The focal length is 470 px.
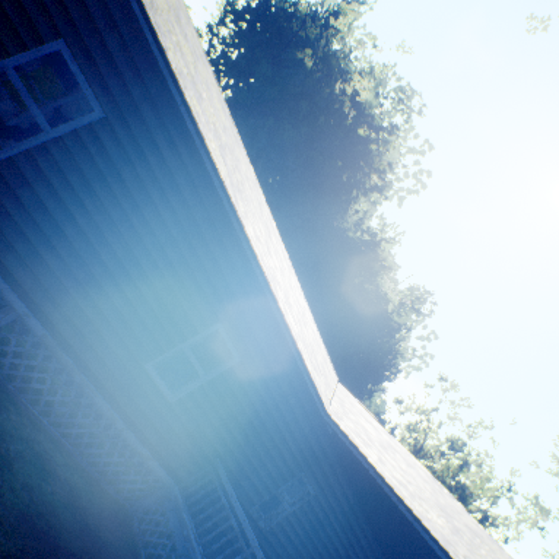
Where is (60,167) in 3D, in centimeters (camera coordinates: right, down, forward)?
(-314, -161, 725)

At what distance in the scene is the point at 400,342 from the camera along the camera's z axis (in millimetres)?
49380

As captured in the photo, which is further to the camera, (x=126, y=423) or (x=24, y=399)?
(x=126, y=423)

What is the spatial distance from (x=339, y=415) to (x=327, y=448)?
2.03 m

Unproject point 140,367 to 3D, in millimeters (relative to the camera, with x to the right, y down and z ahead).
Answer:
(-2510, 1641, 8819)

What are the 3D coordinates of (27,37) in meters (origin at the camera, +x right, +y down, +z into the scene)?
(-3.23, -3.12, 6.62)

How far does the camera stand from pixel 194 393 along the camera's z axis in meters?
9.48

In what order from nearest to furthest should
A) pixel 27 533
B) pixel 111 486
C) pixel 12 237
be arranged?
1. pixel 27 533
2. pixel 12 237
3. pixel 111 486

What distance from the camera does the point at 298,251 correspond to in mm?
44974

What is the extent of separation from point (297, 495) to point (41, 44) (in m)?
18.8

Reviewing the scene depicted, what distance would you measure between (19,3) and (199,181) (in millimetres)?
3129

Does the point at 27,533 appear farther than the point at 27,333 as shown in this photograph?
No

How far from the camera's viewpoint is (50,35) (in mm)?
6703

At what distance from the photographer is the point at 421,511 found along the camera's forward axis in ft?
24.2

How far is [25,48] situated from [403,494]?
8618 millimetres

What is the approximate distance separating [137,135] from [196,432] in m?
5.90

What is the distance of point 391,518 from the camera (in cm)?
923

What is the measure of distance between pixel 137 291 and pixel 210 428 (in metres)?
3.51

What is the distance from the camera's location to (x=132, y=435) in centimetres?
911

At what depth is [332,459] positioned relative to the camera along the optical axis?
11.8 meters

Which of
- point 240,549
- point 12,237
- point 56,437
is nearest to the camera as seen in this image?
point 12,237

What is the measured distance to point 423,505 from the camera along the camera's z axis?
8052 millimetres

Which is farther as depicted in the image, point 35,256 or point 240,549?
point 240,549
